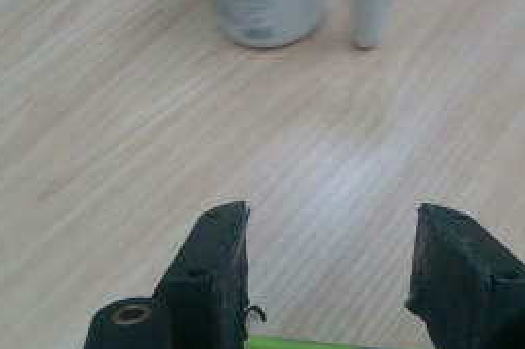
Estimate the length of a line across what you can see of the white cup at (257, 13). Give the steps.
Actual span ≈ 6.2 cm
Endpoints: (220, 13), (325, 13)
Span in the image = 325 - 220 = 105 px
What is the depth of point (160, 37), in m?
0.285
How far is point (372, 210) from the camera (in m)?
0.212
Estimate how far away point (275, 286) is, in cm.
19.9
